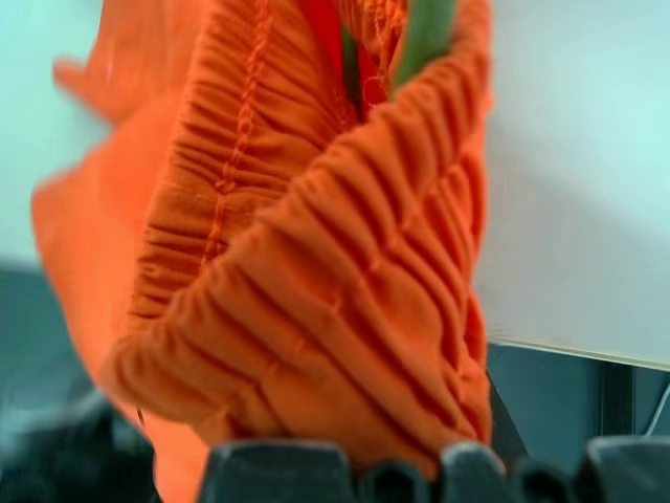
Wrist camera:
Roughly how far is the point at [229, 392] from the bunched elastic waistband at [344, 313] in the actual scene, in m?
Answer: Approx. 0.028 m
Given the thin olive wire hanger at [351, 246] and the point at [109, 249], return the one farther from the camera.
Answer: The camera can't see the thin olive wire hanger from here.
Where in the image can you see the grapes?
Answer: I'd need a view that shows the grapes, and this one doesn't.
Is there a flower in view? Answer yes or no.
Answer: No
